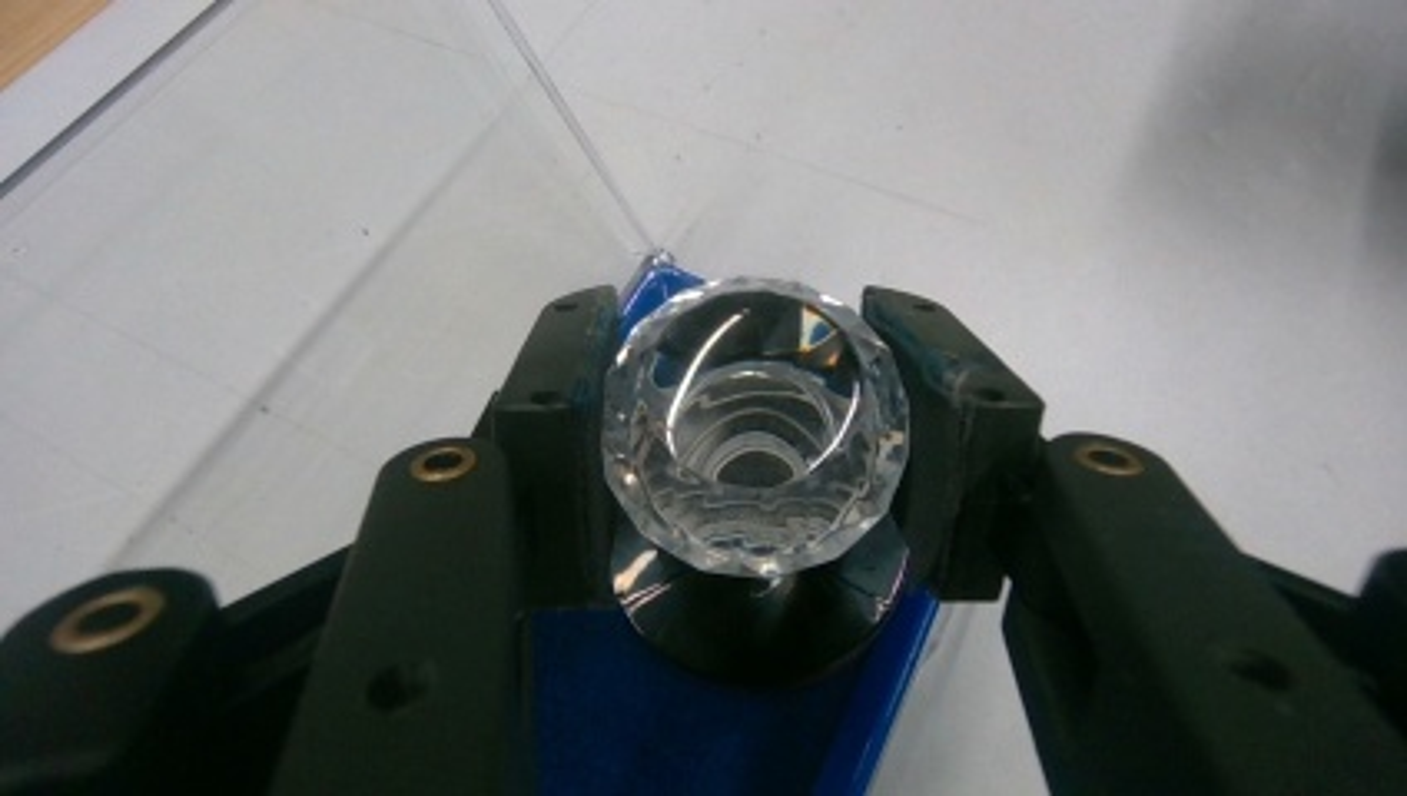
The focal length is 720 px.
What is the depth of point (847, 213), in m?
0.183
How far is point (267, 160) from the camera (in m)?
0.204
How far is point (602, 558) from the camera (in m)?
0.089
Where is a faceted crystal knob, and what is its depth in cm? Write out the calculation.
Location: (754, 429)
Edge pixels: (753, 280), (753, 575)
Size in pixels = 575 - 280 = 295 px
Real size ≈ 4.1 cm
Depth = focal length * real size / size in pixels = 720 * 4.1 / 295 = 10.0 cm
